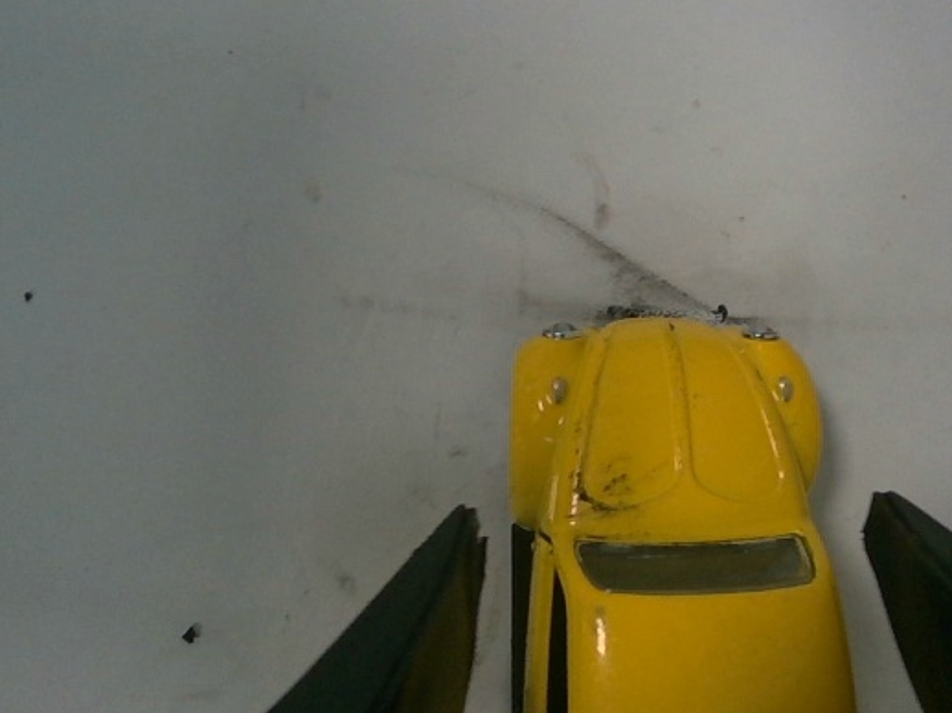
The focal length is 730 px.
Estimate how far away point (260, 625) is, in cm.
11.9
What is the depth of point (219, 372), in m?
0.130
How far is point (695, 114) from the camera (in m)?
0.154
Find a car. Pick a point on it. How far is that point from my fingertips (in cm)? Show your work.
Where the fingertips would meet: at (640, 515), depth ≈ 10.0 cm
Car: at (682, 644), depth ≈ 8.5 cm
Forward = object depth - fingertip depth = 8.5 - 10.0 = -1.5 cm
Right of the fingertips ≈ 0.4 cm
Down from the fingertips ≈ 1.2 cm
Distance = √(forward² + right² + down²) = √((-1.5)² + 0.4² + 1.2²) = 2.0 cm
